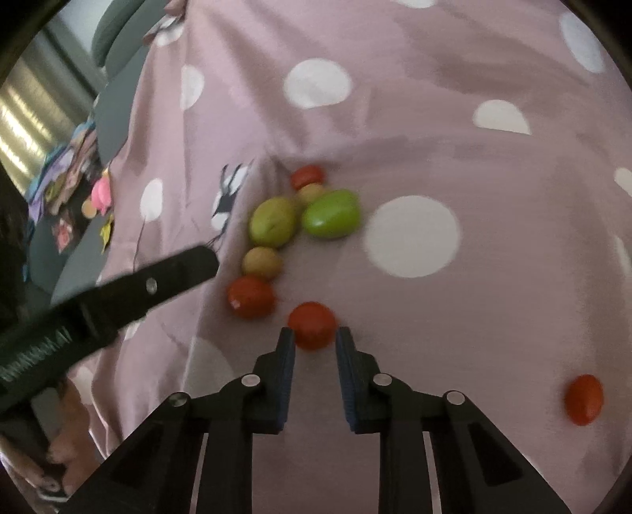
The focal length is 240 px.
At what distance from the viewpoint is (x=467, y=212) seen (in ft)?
0.484

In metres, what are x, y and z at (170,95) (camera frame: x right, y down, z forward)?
(-0.213, -0.258, 0.242)

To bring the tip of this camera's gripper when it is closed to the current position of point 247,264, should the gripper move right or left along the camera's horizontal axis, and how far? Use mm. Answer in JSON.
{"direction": "left", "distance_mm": 48}

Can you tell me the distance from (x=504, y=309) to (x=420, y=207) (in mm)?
95

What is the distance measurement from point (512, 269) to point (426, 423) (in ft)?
0.382

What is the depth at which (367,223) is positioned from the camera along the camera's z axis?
0.573 feet

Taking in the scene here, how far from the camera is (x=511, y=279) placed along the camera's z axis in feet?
0.379

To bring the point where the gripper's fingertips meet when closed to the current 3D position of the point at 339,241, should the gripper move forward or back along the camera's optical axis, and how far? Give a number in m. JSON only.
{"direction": "forward", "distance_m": 0.046}

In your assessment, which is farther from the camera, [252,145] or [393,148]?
[252,145]

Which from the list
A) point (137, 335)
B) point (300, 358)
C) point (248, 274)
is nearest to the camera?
point (300, 358)

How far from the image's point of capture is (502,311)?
0.363 feet

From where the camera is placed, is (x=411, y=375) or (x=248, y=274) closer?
(x=411, y=375)

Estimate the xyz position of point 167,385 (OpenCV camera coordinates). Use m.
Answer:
(-0.124, 0.096, 0.161)

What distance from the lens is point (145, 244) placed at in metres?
0.291

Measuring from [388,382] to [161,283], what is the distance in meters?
0.097

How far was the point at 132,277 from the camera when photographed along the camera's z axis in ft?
0.242

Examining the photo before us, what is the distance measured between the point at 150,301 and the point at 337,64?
0.875ft

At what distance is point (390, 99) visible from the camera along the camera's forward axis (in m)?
0.185

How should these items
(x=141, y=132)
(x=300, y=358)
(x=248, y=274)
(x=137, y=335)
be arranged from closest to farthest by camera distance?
1. (x=300, y=358)
2. (x=248, y=274)
3. (x=137, y=335)
4. (x=141, y=132)

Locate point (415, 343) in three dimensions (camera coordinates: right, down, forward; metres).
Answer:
(0.056, 0.041, 0.124)

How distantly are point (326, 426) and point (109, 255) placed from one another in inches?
16.79

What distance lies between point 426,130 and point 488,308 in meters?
0.142

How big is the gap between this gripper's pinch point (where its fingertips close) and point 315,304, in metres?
0.021

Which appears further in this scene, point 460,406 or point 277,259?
point 277,259

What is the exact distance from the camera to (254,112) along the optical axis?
19.5cm

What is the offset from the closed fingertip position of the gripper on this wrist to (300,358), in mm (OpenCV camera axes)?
(-10, 17, 14)

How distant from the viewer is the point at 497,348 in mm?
103
